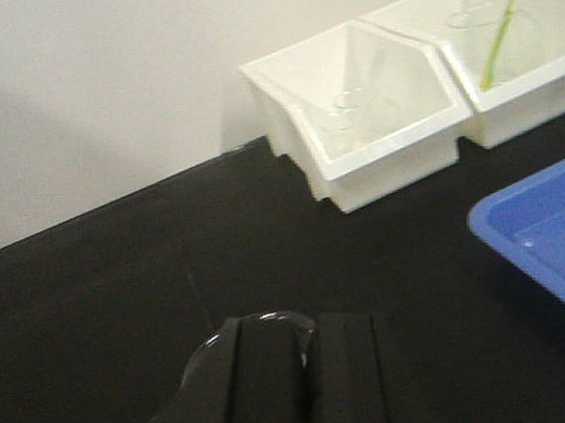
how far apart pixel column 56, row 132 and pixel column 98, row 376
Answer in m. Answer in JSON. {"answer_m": 0.337}
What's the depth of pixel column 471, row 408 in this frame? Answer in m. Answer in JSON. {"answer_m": 0.373}
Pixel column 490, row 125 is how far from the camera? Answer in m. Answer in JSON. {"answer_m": 0.593}
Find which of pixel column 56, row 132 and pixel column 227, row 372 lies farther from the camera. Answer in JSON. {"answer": "pixel column 56, row 132"}
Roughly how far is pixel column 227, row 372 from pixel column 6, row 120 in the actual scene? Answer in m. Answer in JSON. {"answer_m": 0.696}
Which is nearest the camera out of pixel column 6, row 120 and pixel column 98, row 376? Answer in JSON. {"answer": "pixel column 98, row 376"}
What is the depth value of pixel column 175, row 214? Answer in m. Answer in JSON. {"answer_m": 0.707}
